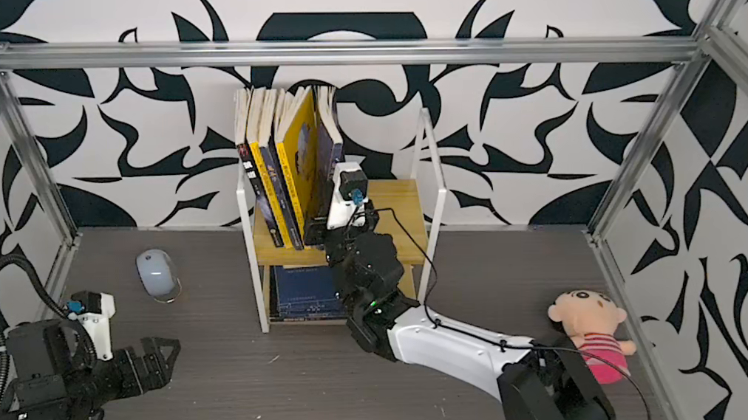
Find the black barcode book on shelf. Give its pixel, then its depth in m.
(247, 154), 0.783 m
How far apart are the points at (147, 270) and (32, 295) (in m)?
0.378
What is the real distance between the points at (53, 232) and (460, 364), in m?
0.992
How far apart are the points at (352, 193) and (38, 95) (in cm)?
67.0
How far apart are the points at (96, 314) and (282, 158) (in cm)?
32.8
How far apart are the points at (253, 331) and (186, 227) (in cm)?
34.4
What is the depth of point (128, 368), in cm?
71.2
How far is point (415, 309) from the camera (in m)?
0.715
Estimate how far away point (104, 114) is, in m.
1.064
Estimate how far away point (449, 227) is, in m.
1.282
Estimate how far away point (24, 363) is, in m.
0.606
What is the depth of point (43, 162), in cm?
113.6
